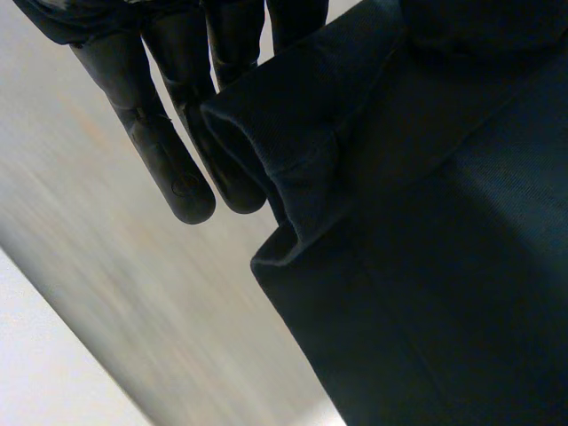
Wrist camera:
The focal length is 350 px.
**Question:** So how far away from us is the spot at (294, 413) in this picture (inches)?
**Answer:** 22.3in.

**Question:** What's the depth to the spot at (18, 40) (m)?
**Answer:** 0.514m.

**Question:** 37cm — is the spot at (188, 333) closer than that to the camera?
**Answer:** Nope.

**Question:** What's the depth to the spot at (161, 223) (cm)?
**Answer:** 54.3cm.

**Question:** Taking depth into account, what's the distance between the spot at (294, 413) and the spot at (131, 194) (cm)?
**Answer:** 43.7cm.

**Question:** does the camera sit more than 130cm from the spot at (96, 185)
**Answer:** Nope.

